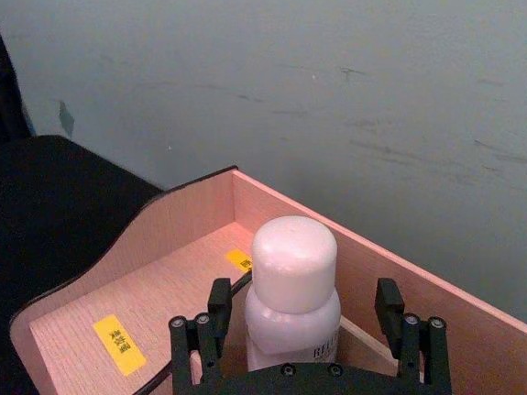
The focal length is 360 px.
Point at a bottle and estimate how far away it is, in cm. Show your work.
Location: (292, 305)
Edges: (247, 294), (334, 290)
Apparent span = √((334 − 247)² + (294 − 290)²) = 87 px
True span ≈ 3.7 cm
Distance from the camera = focal length × true span ÷ apparent span = 360 × 3.7 ÷ 87 = 15.3 cm
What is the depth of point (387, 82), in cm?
27.6
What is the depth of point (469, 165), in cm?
26.1
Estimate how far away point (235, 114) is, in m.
0.40
